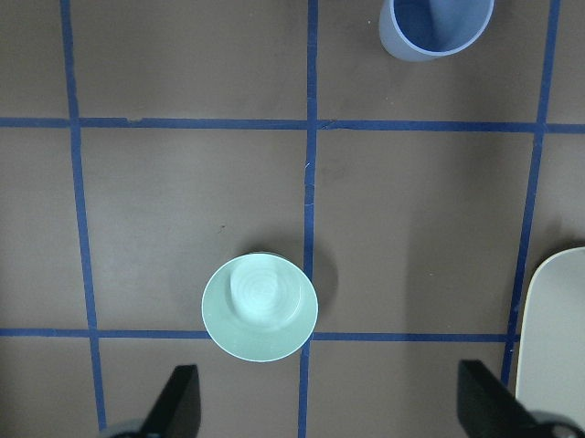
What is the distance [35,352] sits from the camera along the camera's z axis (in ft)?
1.628

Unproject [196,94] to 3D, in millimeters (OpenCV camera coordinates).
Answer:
(-99, -127, 433)

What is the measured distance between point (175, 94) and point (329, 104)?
158mm

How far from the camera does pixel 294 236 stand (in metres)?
0.465

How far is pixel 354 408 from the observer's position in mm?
512

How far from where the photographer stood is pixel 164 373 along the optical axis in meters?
0.502

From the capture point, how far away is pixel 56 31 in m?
0.420

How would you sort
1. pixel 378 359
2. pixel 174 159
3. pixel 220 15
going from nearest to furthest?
1. pixel 220 15
2. pixel 174 159
3. pixel 378 359

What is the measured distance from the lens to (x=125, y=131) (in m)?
0.441

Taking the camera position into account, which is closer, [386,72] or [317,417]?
[386,72]

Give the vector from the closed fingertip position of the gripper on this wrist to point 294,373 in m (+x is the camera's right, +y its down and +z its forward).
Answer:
(-0.011, 0.125, 0.342)

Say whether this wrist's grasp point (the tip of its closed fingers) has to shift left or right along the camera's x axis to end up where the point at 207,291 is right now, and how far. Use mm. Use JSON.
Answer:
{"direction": "left", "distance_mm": 101}

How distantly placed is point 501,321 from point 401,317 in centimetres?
11.5

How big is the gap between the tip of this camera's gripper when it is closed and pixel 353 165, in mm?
314

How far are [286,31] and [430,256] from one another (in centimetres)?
28.2

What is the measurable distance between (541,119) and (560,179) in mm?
68

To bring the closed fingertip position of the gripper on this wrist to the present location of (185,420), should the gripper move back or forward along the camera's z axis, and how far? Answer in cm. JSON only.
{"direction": "back", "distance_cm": 3.3}

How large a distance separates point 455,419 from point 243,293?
30.2cm

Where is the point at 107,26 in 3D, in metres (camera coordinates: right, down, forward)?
(-0.185, -0.190, 0.419)

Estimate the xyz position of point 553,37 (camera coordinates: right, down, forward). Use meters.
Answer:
(0.258, -0.181, 0.421)

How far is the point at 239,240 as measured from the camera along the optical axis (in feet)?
1.530

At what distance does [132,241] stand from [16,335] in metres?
0.184

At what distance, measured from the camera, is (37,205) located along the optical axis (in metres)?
0.458

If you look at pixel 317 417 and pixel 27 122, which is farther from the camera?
pixel 317 417

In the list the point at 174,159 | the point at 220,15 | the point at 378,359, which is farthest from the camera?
the point at 378,359

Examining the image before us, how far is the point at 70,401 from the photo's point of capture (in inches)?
20.10
